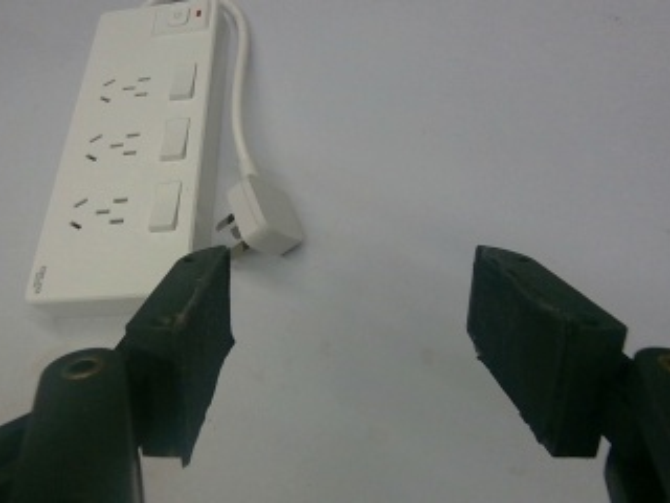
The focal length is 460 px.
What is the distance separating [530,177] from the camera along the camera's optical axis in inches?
9.84

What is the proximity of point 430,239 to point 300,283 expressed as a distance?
0.233 ft

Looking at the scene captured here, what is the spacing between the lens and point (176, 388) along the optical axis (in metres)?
0.068

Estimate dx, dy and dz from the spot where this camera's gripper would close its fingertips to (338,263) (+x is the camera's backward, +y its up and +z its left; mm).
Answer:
(-125, 2, 1)

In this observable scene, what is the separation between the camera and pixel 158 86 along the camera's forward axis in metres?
0.270

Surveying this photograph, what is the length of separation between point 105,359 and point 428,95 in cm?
25.6

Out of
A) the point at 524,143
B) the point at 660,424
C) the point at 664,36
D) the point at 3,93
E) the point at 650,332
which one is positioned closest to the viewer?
the point at 660,424

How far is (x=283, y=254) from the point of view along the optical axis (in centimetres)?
24.2

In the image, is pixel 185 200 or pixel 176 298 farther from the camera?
pixel 185 200

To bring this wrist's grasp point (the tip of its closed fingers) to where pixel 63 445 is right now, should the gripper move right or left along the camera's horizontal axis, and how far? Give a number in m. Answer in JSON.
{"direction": "left", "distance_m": 0.035}

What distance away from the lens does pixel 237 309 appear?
0.760 ft

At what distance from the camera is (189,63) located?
27.5 centimetres

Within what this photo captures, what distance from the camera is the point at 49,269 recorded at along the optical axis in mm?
223

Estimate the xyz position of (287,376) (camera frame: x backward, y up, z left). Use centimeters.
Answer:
(-21.6, -6.0, 2.3)

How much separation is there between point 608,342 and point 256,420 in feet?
0.560

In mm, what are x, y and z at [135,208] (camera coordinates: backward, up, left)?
(-234, 23, 106)

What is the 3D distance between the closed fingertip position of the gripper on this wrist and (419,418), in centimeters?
11.8

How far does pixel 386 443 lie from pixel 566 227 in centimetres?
13.9

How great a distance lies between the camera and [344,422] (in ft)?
0.674

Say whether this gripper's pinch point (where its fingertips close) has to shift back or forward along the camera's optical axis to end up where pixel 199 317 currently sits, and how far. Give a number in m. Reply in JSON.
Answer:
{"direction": "back", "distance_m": 0.035}

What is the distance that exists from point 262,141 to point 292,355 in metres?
0.132

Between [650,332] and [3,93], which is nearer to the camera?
[650,332]

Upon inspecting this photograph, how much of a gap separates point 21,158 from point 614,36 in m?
0.385

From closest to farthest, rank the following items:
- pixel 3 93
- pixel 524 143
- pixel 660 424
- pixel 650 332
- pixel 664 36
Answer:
pixel 660 424
pixel 650 332
pixel 524 143
pixel 664 36
pixel 3 93

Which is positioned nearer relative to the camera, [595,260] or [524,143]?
[595,260]

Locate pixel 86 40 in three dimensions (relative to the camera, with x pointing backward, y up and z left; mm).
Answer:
(-333, 160, 189)

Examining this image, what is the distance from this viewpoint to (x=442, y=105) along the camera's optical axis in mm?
275
